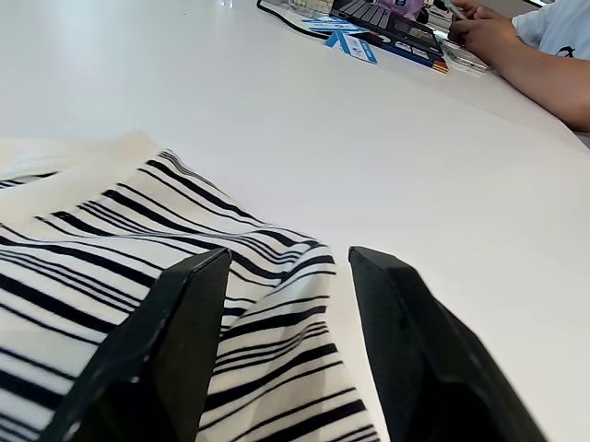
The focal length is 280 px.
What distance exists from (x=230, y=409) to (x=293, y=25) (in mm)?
490

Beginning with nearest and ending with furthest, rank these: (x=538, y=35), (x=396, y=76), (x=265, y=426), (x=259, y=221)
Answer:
1. (x=265, y=426)
2. (x=259, y=221)
3. (x=396, y=76)
4. (x=538, y=35)

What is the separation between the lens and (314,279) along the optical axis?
12.3 centimetres

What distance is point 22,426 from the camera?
0.073 meters

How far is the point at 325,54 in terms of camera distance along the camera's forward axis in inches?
14.66

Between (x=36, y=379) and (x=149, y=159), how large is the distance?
4.25 inches

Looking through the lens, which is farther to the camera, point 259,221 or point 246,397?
point 259,221

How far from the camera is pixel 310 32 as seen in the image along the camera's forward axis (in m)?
0.411

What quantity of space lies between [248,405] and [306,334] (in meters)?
0.030

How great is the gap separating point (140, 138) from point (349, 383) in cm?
16.3

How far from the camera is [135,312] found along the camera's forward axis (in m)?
0.063

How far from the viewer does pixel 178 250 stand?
120mm

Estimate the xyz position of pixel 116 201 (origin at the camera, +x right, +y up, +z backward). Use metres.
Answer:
(-0.080, 0.016, -0.128)

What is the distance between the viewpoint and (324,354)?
0.341 feet

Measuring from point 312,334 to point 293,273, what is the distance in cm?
2.8

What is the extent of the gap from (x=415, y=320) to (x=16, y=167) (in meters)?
0.170

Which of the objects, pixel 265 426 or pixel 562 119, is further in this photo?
pixel 562 119

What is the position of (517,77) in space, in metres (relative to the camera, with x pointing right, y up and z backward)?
(0.432, 0.308, -0.534)

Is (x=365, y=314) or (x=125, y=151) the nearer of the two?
(x=365, y=314)

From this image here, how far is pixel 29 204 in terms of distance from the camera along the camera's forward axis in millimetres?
111

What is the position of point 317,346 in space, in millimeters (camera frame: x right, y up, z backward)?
(9, -41, -105)

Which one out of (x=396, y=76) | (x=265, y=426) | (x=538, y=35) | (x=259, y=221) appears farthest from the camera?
(x=538, y=35)

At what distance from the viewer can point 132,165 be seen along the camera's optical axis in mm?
143
